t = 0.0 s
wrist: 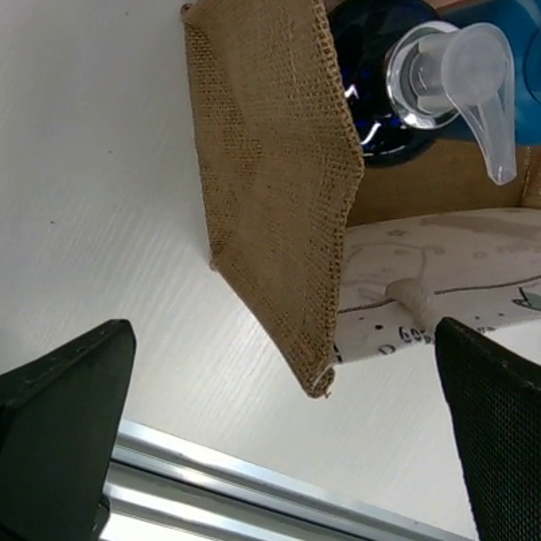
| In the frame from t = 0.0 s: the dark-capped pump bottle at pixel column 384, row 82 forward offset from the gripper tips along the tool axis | 5.0 centimeters |
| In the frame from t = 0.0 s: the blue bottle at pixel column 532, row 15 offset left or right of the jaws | right: 8.0 centimeters |
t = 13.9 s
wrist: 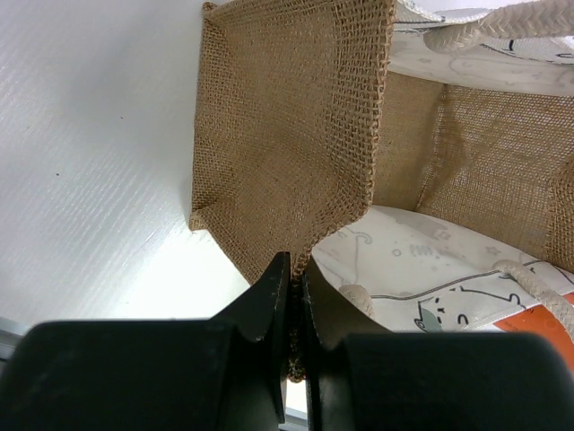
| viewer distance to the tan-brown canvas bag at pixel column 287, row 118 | 14.5 centimeters |
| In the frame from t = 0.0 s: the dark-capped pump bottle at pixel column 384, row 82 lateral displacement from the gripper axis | right: 2.8 centimeters |
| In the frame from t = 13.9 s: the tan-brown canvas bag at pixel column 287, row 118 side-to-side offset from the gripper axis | left: 0.3 centimeters |
